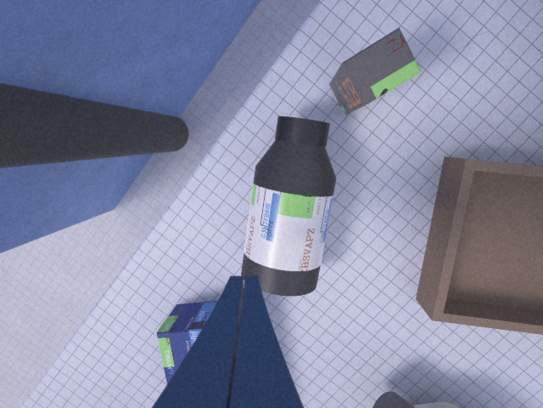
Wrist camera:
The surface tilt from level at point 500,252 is 0°.
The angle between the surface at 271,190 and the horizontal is 30°.
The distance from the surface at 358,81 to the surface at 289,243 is 0.087 m.
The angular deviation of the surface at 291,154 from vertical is 58°.
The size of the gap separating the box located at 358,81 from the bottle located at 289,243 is 0.013 m.
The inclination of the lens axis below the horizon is 78°.
